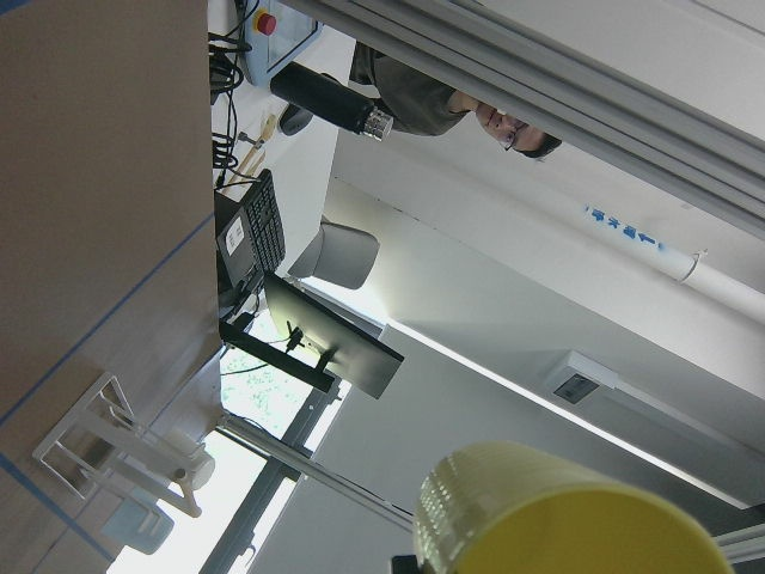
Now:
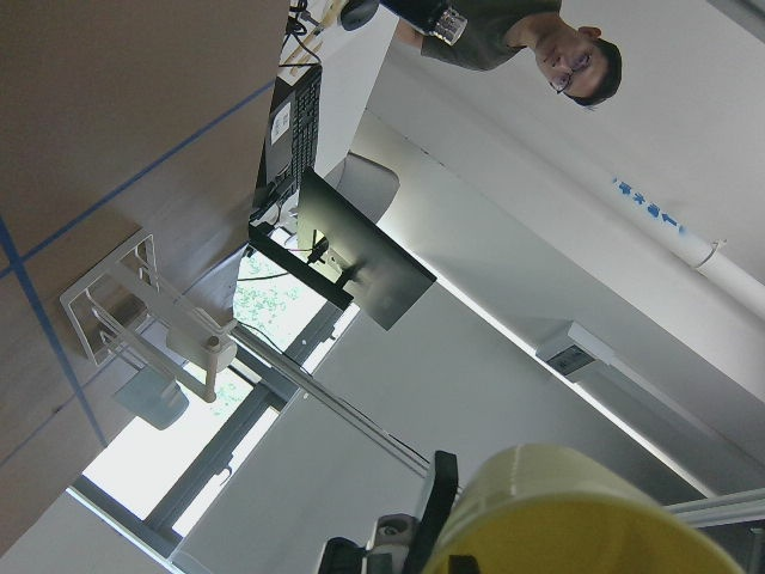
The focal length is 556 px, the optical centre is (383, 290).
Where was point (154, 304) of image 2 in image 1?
[123, 442]
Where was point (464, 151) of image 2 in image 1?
[436, 203]
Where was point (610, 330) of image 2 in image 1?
[609, 355]
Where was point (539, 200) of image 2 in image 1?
[517, 239]
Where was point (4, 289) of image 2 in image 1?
out of view
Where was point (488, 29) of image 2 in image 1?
[429, 100]
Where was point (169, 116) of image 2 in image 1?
[110, 277]
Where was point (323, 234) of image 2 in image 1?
[296, 324]
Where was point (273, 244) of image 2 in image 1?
[250, 339]
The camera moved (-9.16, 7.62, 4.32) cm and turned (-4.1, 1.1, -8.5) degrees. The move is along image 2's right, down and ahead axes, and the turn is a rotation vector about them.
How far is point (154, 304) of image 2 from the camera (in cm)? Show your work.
In image 1: (123, 442)
Lens distortion: small
Corrected for the turn = (123, 442) rotated by (4.1, -1.1, 8.5) degrees = (97, 361)
Parallax in x = 97 − 154 = -57 px
Pixels from centre = 97 − 383 = -286 px
Depth = (focal length × move right − pixels from centre × move ahead) ÷ parallax = (556 × (-9.16) − (-286) × 4.32) ÷ (-57) = (-5092.96 − (-1235.52)) ÷ (-57) = -3857.44 ÷ (-57) = 67.7 cm
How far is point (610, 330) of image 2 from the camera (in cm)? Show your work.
In image 1: (609, 355)
Lens distortion: small
Corrected for the turn = (609, 355) rotated by (4.1, -1.1, 8.5) degrees = (586, 346)
Parallax in x = 586 − 610 = -24 px
Pixels from centre = 586 − 383 = 203 px
Depth = (focal length × move right − pixels from centre × move ahead) ÷ parallax = (556 × (-9.16) − 203 × 4.32) ÷ (-24) = (-5092.96 − 876.96) ÷ (-24) = -5969.92 ÷ (-24) = 248.7 cm
